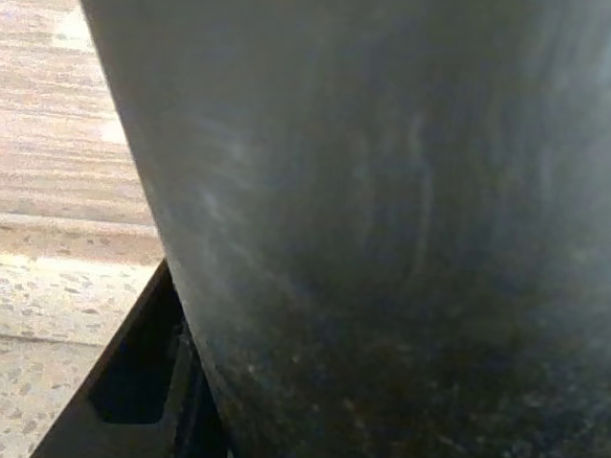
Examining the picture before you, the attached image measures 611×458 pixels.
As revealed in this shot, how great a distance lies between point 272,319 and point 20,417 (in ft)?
0.650

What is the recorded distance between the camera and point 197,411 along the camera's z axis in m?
0.093

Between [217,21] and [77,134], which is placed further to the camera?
[77,134]

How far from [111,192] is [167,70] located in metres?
0.172

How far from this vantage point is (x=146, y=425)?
0.092m

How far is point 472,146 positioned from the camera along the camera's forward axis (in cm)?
4.6

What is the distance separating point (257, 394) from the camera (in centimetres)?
7.3

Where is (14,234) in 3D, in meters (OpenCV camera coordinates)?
(-0.094, 0.002, 0.229)

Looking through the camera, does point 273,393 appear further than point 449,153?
Yes

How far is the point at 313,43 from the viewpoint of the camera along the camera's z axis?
0.045 metres

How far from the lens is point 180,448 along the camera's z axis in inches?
3.41

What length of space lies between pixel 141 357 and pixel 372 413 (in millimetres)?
43

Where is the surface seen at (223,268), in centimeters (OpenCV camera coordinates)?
(-0.7, 0.4, 6.2)

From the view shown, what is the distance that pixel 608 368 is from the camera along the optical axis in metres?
0.061

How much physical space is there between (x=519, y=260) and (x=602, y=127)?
0.013 meters

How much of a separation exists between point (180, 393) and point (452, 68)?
64 millimetres

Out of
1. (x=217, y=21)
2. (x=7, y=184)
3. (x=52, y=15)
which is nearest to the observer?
(x=217, y=21)

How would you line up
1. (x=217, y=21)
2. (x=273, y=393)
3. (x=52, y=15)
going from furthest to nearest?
1. (x=52, y=15)
2. (x=273, y=393)
3. (x=217, y=21)

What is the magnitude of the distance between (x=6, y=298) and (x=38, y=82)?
3.28 inches

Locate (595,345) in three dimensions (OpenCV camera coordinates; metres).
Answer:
(0.026, 0.010, 0.058)

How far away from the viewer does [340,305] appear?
2.33 inches

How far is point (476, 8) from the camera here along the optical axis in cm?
4.1

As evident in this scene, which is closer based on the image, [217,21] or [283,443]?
[217,21]
